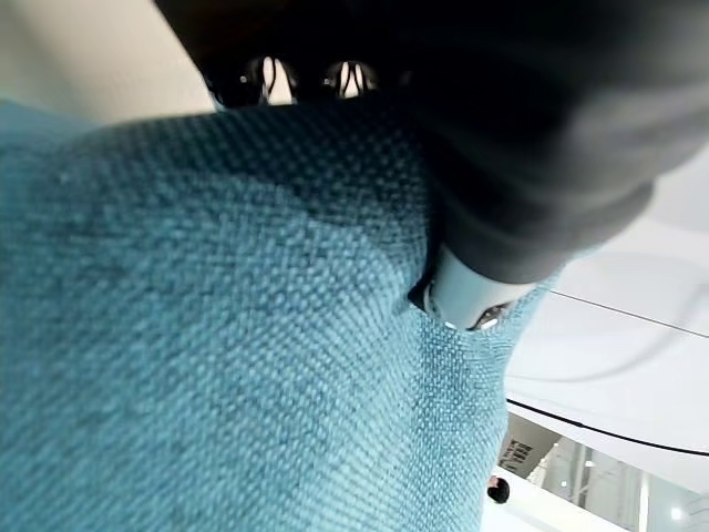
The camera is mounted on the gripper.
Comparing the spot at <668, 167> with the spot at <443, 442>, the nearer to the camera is the spot at <668, 167>.
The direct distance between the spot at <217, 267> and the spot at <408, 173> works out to 0.04 metres.
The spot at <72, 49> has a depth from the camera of 0.17 metres.
